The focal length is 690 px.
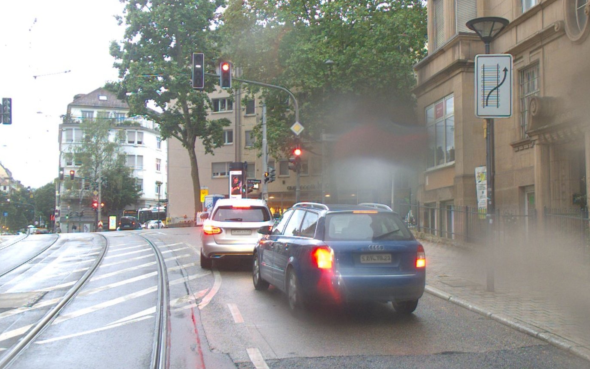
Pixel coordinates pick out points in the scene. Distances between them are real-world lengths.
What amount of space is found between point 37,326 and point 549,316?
6448 millimetres

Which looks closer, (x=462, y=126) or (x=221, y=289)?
(x=221, y=289)

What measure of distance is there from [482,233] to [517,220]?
1161mm

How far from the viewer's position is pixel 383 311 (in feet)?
28.6

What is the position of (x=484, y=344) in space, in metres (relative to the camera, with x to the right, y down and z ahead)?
(2.12, 1.71, 7.67)

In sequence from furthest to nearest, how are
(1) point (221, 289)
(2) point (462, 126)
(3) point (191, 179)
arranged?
(3) point (191, 179)
(2) point (462, 126)
(1) point (221, 289)

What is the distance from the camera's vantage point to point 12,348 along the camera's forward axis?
720cm

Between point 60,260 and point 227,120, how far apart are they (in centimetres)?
4155

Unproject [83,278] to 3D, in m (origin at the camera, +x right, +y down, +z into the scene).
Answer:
(-4.07, 1.73, 13.36)

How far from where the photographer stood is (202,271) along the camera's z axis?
571 inches

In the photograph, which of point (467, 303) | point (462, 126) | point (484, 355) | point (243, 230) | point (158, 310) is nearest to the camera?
point (484, 355)

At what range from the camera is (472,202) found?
20.6m

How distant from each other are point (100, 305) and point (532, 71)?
14070 mm

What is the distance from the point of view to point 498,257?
1686cm

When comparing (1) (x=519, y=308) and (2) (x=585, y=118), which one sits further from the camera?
(2) (x=585, y=118)

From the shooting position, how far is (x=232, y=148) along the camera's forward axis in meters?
66.9

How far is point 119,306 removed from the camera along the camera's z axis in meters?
9.89

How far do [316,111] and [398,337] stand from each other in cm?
3907

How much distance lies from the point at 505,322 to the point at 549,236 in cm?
903

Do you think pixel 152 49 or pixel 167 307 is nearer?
pixel 167 307

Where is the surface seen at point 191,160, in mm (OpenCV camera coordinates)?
(-8385, -1854, 56474)

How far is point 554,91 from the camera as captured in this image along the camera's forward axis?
1764 centimetres

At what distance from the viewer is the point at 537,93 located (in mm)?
18956
